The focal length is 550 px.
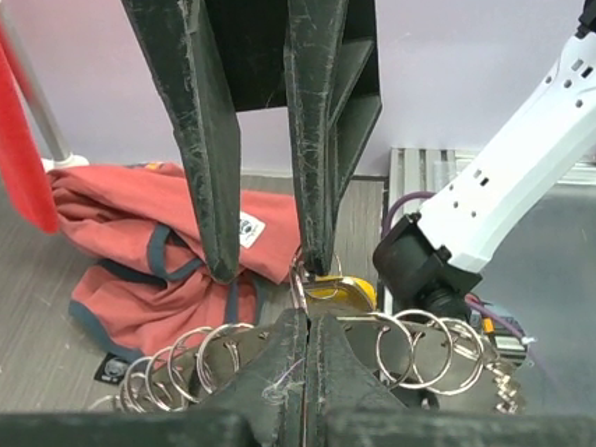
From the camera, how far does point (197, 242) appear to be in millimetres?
596

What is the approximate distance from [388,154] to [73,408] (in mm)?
522

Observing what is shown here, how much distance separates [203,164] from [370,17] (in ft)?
0.24

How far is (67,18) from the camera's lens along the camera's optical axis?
706 millimetres

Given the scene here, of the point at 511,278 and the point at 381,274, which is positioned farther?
the point at 511,278

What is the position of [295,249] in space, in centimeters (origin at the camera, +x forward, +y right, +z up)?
(61.5, -0.3, -3.0)

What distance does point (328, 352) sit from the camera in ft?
0.36

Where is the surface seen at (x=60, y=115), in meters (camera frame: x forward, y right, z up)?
(0.813, -0.345, 0.156)

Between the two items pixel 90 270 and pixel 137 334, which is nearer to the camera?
pixel 137 334

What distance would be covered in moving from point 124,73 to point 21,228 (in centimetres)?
24.7

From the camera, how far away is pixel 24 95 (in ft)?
2.23

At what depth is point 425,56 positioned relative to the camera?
0.69 meters

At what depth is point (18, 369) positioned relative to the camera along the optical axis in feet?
1.88

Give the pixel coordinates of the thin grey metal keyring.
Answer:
[423,347]

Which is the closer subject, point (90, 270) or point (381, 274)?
point (381, 274)

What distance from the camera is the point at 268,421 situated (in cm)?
7.5

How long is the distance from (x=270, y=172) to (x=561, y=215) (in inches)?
15.57

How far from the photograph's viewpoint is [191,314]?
0.59 metres
